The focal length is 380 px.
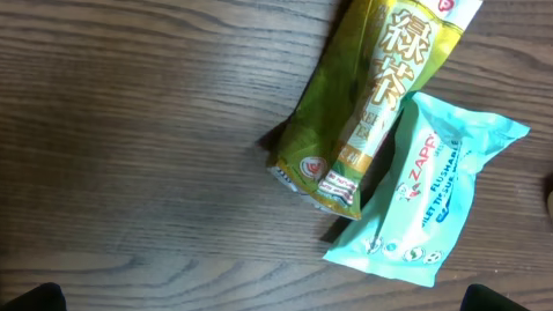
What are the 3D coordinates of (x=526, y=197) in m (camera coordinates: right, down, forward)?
(0.179, 0.030, 0.276)

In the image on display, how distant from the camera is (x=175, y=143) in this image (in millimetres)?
227

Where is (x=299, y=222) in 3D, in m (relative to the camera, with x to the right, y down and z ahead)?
(0.015, 0.045, 0.253)

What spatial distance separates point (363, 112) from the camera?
0.584 feet

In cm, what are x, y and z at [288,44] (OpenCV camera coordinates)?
(0.7, -6.5, 22.4)

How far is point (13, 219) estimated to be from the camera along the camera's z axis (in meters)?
0.22

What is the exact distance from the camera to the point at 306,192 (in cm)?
18.9

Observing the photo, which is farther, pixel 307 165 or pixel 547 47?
pixel 547 47

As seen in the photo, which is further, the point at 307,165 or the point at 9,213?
the point at 9,213

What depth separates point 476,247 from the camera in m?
0.28

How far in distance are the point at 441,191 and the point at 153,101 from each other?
0.18 m

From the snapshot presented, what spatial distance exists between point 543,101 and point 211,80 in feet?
0.72

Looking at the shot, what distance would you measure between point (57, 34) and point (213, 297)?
0.629ft

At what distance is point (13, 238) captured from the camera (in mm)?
225

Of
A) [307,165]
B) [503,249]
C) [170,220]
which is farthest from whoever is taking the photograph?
[503,249]

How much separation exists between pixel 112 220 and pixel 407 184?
0.598 feet

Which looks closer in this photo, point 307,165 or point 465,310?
point 465,310

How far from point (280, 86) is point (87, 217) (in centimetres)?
14.7

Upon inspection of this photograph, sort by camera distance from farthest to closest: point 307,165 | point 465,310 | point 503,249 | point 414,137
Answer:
point 503,249, point 414,137, point 307,165, point 465,310

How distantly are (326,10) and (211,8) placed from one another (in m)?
0.07

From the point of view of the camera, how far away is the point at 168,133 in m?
0.23

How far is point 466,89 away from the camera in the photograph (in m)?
0.25

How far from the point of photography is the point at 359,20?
19.4 cm
